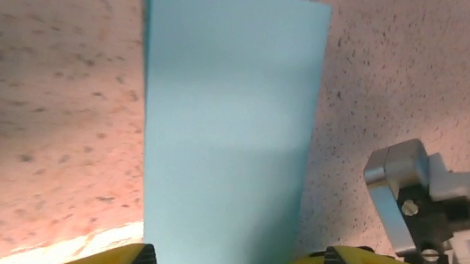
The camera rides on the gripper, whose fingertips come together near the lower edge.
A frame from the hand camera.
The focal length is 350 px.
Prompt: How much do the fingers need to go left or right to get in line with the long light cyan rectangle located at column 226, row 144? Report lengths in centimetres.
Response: 0.7 left

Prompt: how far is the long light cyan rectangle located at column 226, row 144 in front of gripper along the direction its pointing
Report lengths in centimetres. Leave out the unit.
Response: 8.4

